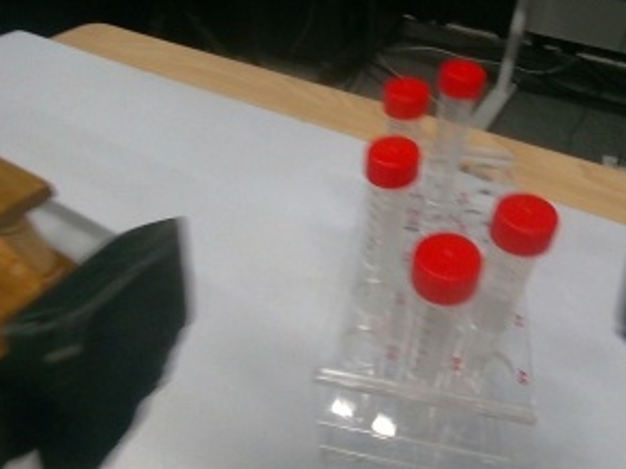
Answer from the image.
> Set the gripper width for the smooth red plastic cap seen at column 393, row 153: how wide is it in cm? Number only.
1.9
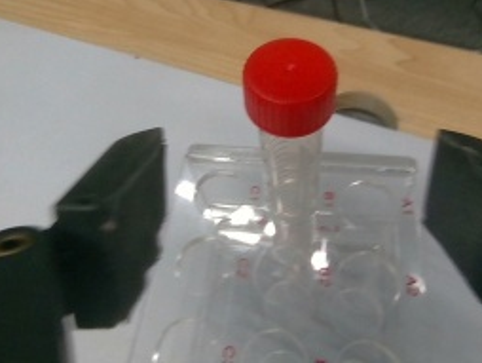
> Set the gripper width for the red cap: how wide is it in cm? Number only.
1.9
